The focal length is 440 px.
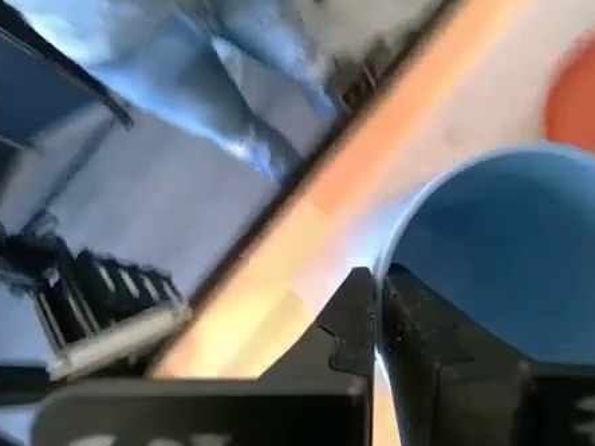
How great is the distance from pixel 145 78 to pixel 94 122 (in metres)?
1.683

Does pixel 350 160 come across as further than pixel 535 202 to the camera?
Yes

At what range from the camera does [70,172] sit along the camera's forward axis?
88.12 inches

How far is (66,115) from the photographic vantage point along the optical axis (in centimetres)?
210.0

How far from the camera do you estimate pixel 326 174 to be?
497 mm

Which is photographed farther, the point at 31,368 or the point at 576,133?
the point at 31,368

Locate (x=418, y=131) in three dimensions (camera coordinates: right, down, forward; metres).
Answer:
(0.130, -0.098, 0.459)

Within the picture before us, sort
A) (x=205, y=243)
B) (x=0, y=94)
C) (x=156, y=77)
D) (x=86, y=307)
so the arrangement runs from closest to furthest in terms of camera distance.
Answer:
1. (x=86, y=307)
2. (x=156, y=77)
3. (x=205, y=243)
4. (x=0, y=94)

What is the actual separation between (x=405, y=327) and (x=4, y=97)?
2.276 meters

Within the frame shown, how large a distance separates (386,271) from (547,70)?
0.421 m

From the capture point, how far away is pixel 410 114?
470 mm

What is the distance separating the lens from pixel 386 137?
47.5 centimetres

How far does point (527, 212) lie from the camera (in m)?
0.142

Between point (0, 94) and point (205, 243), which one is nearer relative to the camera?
point (205, 243)

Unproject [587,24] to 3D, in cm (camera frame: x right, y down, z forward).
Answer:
(28.8, -19.7, 40.9)

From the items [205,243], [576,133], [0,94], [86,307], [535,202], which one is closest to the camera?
[535,202]

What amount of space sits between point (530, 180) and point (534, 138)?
0.318 metres

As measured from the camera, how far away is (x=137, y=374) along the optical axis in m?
0.534

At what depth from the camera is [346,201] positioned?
1.556ft

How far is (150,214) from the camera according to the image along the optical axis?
187.8cm

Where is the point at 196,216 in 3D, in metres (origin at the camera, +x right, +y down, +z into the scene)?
(-0.398, -0.027, 1.753)

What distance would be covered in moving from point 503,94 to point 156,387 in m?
0.471

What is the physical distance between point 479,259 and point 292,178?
1.208ft
